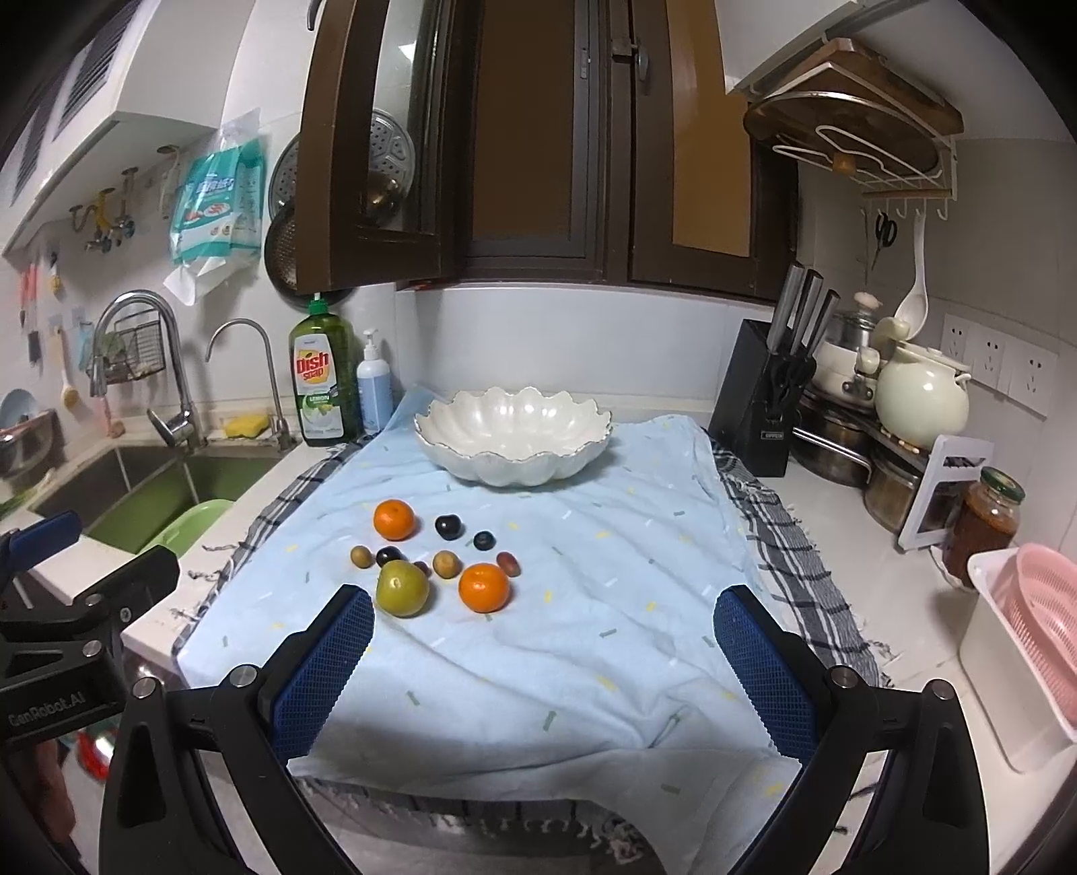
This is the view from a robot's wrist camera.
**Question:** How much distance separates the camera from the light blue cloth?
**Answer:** 10.1 in

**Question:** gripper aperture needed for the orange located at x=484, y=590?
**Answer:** 1.7 in

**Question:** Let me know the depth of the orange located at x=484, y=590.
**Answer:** 13.0 in

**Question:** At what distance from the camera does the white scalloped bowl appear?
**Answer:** 26.1 in

